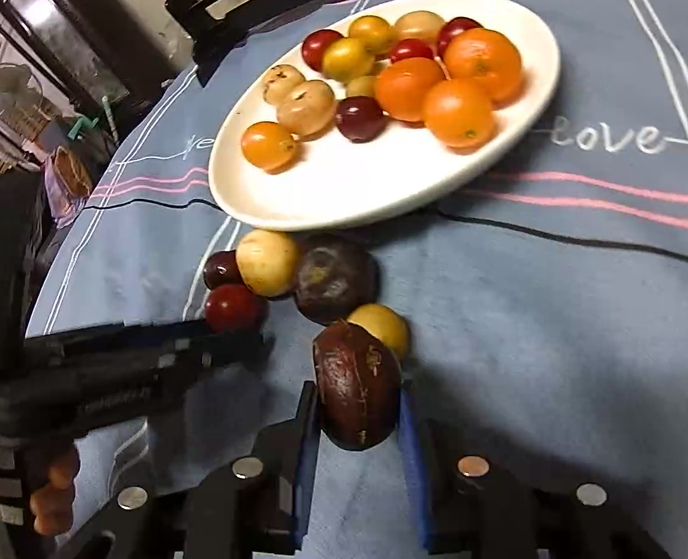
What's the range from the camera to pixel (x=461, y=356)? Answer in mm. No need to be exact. 154
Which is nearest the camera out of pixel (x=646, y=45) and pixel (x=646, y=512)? pixel (x=646, y=512)
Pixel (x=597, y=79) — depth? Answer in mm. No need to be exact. 179
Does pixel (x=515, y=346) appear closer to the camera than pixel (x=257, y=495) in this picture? no
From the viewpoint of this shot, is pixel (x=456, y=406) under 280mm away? yes
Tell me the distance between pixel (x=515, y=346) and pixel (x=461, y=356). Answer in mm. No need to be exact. 23
